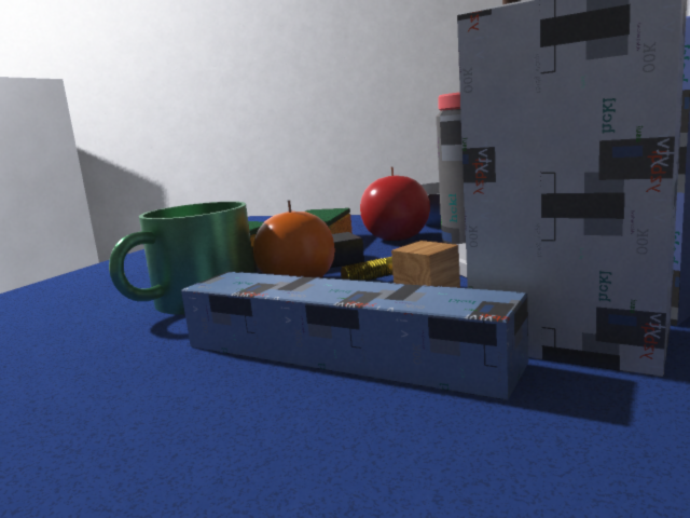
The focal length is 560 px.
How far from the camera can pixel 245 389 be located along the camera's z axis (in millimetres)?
294

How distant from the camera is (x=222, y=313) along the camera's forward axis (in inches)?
13.24

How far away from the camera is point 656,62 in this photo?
237mm

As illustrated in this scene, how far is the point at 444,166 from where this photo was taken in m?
0.542

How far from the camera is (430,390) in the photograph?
0.274 meters

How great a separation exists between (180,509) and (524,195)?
20.9 cm

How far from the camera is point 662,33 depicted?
0.233 metres

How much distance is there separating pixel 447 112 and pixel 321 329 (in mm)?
307

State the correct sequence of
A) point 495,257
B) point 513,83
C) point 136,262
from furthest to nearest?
point 136,262 → point 495,257 → point 513,83

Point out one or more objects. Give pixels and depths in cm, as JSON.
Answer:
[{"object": "cube", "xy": [427, 264], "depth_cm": 39.7}, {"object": "box", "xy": [367, 328], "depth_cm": 28.6}, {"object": "mug", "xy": [184, 250], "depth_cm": 41.6}]

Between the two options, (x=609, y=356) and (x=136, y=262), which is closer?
(x=609, y=356)

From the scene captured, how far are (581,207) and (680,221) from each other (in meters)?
0.084

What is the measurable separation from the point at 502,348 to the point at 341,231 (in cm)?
39.6

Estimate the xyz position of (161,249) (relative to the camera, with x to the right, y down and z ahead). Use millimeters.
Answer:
(-139, -7, 420)

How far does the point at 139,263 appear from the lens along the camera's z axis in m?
0.625

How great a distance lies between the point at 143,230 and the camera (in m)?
0.428

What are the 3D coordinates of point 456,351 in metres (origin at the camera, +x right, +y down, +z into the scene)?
(0.053, 0.044, 0.264)

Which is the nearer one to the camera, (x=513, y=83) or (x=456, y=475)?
(x=456, y=475)
